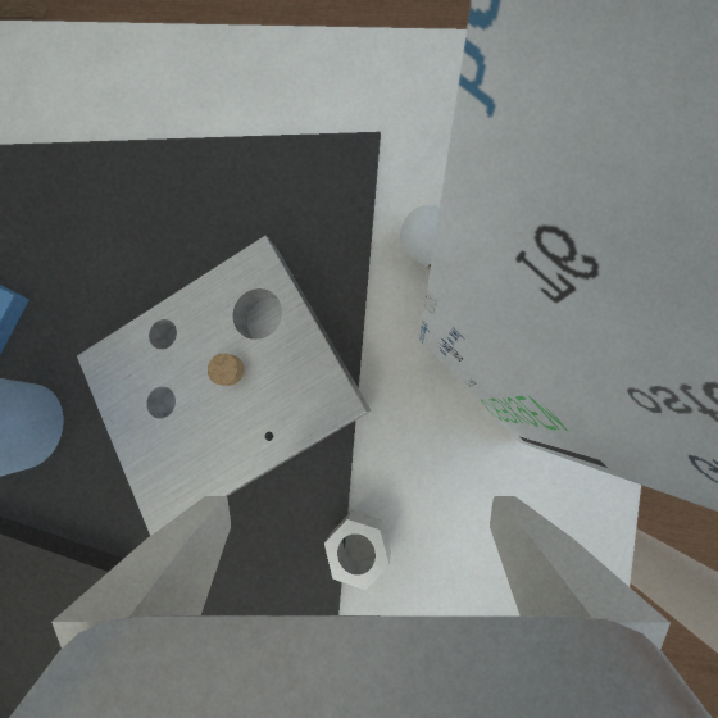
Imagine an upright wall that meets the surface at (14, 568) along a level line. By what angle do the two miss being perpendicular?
0 deg
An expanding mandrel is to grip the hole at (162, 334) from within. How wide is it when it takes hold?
1.5cm
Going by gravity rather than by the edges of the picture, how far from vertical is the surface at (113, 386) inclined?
90 deg
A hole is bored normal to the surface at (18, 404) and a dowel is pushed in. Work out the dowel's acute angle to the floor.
7 deg
